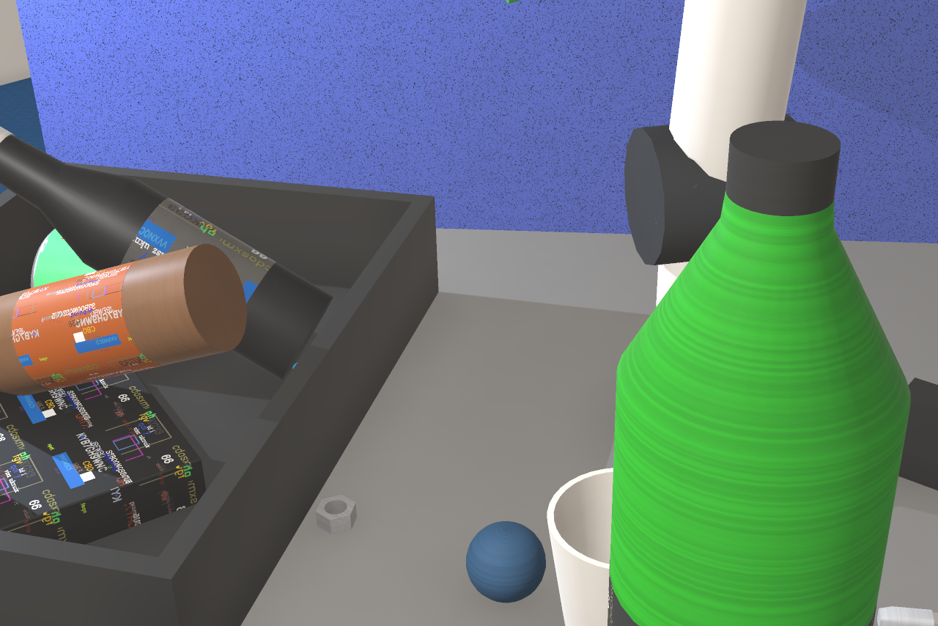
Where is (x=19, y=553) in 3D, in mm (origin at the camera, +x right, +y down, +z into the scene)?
(-200, 107, 583)

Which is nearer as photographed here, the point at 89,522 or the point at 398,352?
the point at 89,522

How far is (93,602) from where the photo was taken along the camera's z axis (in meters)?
0.59

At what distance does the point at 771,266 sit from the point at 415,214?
528 mm

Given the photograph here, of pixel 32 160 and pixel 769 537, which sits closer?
pixel 769 537

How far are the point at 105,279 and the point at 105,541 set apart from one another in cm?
14.1

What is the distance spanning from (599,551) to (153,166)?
2.940 feet

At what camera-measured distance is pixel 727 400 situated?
0.37 metres

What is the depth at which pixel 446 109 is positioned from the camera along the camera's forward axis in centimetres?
131.5

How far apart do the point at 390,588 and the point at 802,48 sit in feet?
2.56

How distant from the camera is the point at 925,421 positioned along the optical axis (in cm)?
73.9

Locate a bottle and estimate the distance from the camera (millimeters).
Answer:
[758,414], 364 millimeters

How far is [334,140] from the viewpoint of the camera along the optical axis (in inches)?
53.00

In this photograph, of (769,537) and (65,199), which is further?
(65,199)

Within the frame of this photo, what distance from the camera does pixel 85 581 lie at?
0.58m

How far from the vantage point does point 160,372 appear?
0.85 m

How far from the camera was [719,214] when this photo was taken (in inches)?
26.40

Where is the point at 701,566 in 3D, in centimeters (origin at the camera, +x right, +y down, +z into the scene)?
(6.9, 7.5, 38.9)
